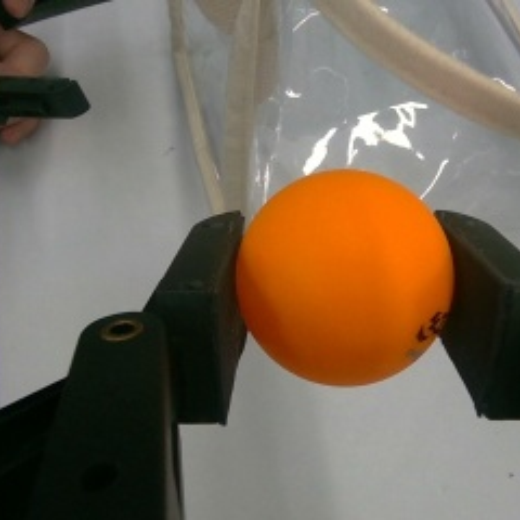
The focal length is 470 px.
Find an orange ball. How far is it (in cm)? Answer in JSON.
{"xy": [345, 258], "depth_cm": 8.4}
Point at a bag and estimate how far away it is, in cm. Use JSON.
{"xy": [514, 102], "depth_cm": 8.9}
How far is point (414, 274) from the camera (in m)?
0.085
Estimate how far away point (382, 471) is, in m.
0.258
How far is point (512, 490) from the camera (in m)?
0.250
